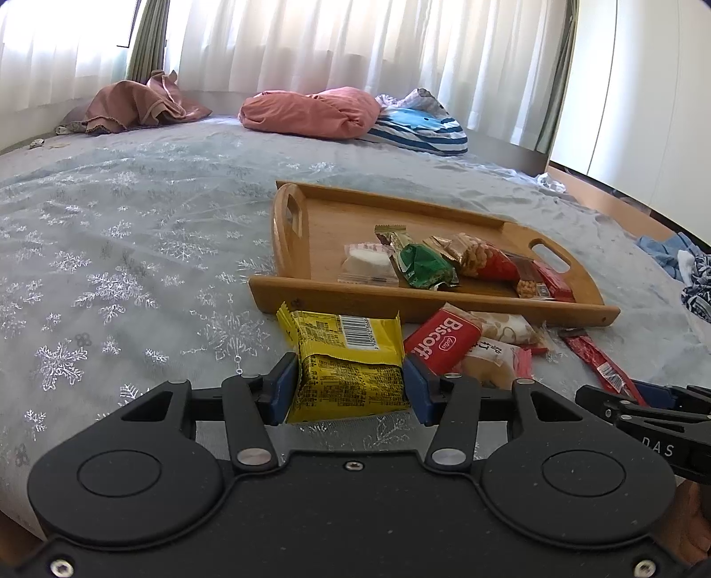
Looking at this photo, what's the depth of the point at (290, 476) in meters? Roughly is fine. 0.05
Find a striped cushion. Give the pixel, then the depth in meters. (417, 129), 1.28 m
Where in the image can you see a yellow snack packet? (346, 351)
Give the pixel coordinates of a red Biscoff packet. (439, 337)
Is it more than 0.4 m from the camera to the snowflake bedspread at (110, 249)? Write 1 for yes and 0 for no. 0
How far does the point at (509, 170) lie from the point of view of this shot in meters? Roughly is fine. 1.29
